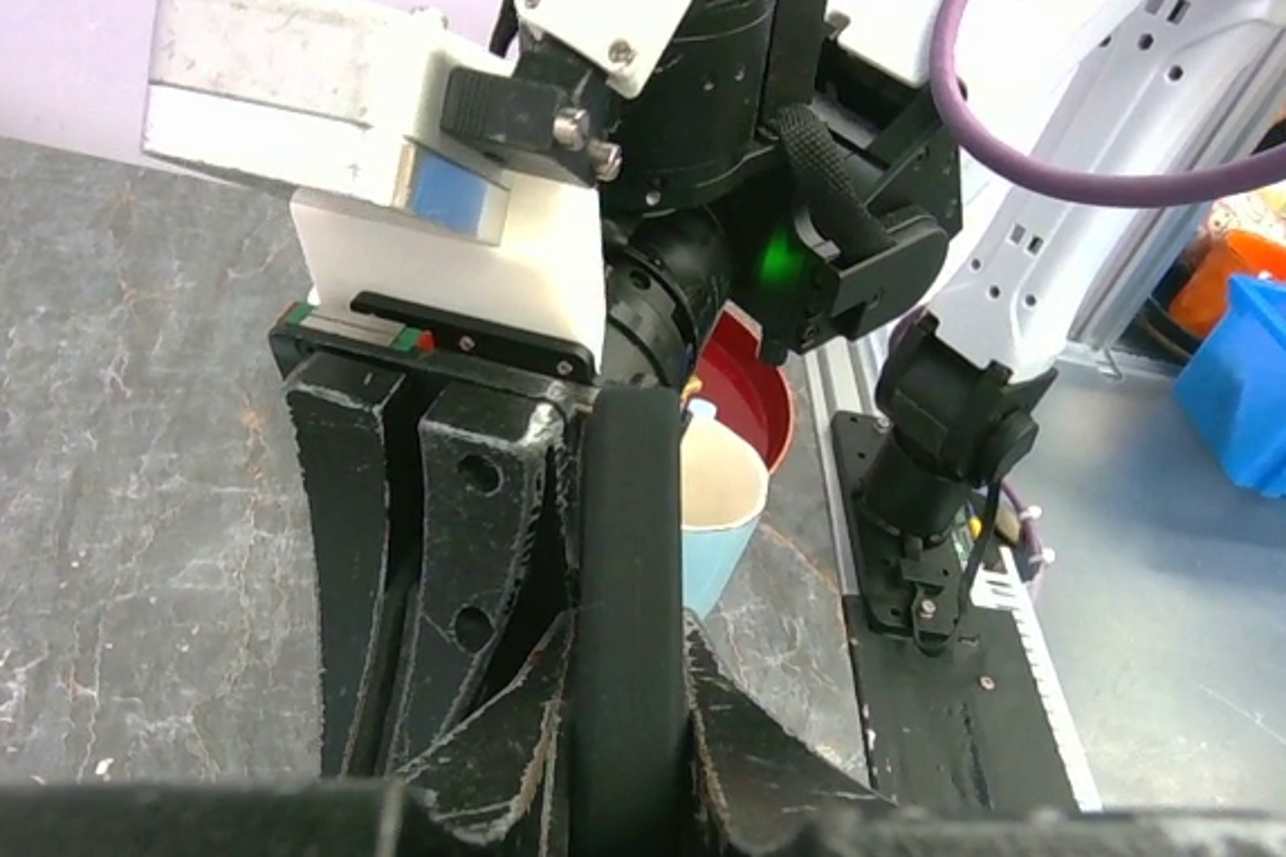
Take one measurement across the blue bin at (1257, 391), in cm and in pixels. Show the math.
True size ≈ 17.5 cm
Edges: (1260, 281), (1260, 492)
Size in the image = 492 - 281 = 211 px
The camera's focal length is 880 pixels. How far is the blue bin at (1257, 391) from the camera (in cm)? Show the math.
Depth = focal length · true size / size in the image = 880 · 17.5 / 211 = 73.0 cm
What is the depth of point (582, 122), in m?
0.117
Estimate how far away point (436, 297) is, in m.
0.162
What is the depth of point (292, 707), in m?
0.405
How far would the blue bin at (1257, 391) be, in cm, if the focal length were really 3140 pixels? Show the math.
Depth = focal length · true size / size in the image = 3140 · 17.5 / 211 = 260.4 cm
